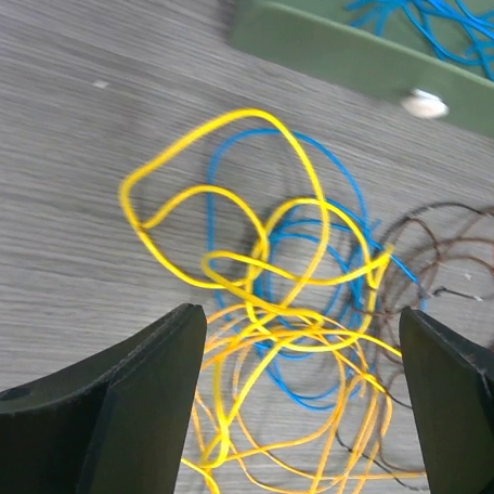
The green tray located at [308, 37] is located 4.1 in from the end effector's fingertips.
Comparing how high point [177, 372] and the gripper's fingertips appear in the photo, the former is lower.
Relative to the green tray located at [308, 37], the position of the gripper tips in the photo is lower.
